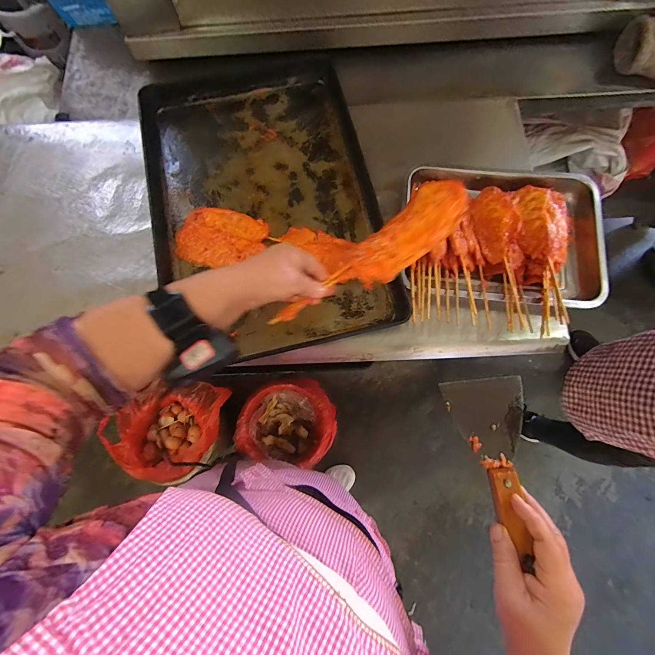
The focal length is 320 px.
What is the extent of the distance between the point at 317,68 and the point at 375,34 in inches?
7.40

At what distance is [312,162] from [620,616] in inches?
66.39

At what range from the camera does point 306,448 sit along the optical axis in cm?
104.5

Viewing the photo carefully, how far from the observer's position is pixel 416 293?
544mm

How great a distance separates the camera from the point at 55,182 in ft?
2.192

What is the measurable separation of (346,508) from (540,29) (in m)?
1.116

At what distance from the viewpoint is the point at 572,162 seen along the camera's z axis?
1.127 metres

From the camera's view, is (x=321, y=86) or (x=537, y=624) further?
(x=321, y=86)

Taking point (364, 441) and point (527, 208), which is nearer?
point (527, 208)

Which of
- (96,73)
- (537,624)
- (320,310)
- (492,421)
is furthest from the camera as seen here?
(96,73)

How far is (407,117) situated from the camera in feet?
2.399

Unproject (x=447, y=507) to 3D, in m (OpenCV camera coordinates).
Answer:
(0.430, 0.645, 1.166)

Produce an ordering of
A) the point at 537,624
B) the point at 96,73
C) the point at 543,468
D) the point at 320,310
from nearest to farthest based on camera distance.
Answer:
1. the point at 537,624
2. the point at 320,310
3. the point at 96,73
4. the point at 543,468

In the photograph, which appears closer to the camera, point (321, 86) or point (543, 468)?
point (321, 86)

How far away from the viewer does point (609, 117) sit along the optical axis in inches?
41.97

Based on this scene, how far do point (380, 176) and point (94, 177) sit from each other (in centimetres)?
59.5

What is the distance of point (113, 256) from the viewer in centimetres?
62.1

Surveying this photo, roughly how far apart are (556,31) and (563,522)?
144.9 cm

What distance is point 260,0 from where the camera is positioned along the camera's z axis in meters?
0.687

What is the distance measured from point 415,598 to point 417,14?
1.620 metres

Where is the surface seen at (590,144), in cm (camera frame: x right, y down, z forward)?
(78.2, -54.3, 96.3)

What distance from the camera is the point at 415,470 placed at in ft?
3.969

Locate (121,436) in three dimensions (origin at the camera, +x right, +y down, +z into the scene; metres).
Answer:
(-0.609, 0.321, 0.959)
